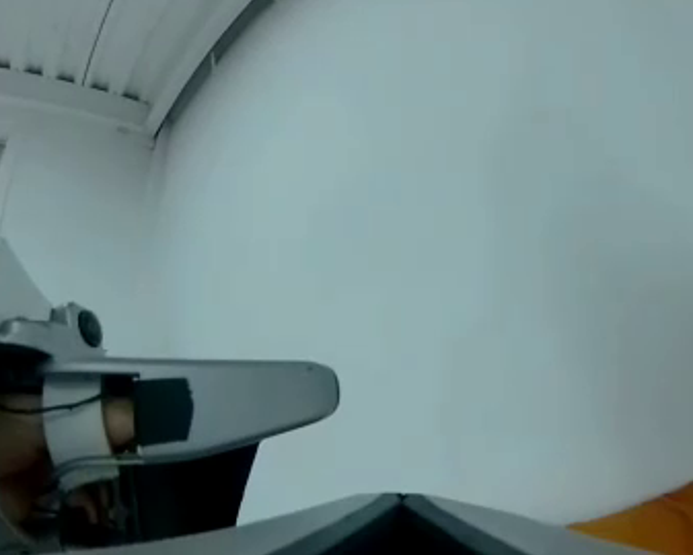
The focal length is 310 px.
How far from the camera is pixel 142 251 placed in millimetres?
1921

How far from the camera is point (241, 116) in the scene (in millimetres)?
1222

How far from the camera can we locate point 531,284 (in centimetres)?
40.9

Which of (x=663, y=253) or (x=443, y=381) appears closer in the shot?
(x=663, y=253)

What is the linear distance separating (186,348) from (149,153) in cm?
156.7

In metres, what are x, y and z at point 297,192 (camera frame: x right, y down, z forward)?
(-0.134, -0.230, 0.852)

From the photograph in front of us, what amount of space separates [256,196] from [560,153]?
2.818 feet

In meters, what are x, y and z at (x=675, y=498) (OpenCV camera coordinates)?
(0.426, 0.275, 0.198)

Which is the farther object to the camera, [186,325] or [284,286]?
[186,325]

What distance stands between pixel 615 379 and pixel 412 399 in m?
0.339

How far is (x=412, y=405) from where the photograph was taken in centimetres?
51.8

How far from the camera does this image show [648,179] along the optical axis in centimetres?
30.9

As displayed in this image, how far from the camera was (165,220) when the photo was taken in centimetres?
171.1

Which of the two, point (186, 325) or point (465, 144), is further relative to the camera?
point (186, 325)

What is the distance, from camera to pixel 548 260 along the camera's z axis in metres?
0.398

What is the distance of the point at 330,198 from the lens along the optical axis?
0.754m

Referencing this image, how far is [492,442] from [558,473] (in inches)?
4.46

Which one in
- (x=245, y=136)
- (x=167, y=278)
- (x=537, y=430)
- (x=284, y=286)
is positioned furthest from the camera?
(x=167, y=278)

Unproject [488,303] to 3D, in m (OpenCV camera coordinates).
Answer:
(0.221, 0.036, 0.452)

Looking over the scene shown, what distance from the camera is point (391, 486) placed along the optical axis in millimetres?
520

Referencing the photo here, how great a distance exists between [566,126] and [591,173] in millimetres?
93

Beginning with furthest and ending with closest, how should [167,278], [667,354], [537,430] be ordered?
[167,278] > [537,430] > [667,354]

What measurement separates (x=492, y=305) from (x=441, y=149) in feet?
1.026
